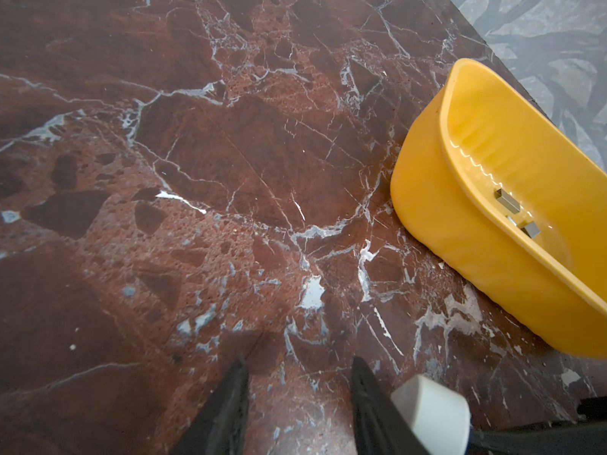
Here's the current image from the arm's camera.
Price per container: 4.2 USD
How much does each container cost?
Each container costs 4.2 USD.

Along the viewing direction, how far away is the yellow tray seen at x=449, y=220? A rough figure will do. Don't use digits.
seventeen centimetres

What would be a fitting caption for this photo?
A robot gripper reaches over a veined stone surface beside a container holding small metallic pieces.

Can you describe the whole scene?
A yellow plastic container with two small grey metallic-looking pieces inside sits on a dark reddish-brown surface with pale veins. Dark gripper fingers come in from the bottom edge, near a white object and a black one. A pale grey patterned area shows in the top right corner.

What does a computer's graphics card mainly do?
It processes and renders the images shown on the screen.

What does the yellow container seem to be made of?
Smooth, glossy plastic

